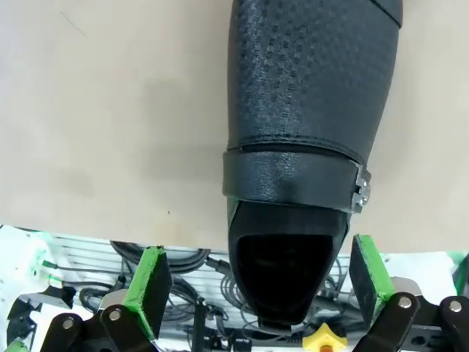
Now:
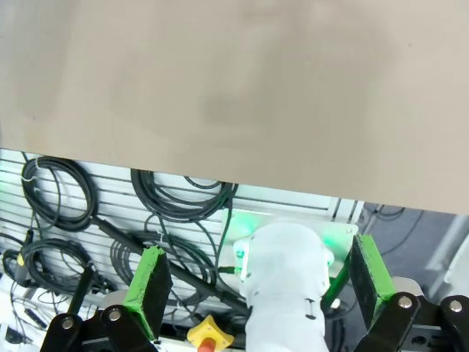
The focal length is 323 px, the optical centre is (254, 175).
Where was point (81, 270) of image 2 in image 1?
[182, 301]
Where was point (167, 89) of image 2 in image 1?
[390, 181]
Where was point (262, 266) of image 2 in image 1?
hidden
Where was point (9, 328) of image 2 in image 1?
out of view
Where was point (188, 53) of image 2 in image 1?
[426, 142]
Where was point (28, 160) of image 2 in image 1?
hidden
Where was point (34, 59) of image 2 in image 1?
[168, 145]
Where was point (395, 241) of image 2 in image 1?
hidden
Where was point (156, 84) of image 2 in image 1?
[377, 176]
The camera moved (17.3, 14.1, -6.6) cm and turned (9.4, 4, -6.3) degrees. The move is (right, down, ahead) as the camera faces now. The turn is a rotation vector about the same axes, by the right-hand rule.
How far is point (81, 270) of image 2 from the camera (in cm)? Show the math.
Same point in image 1: (182, 301)
Lens distortion: too large to triangulate
Estimated depth ≈ 68.2 cm
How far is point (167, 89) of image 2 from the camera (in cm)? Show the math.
Same point in image 1: (390, 181)
Lens distortion: too large to triangulate
Estimated depth ≈ 30.6 cm
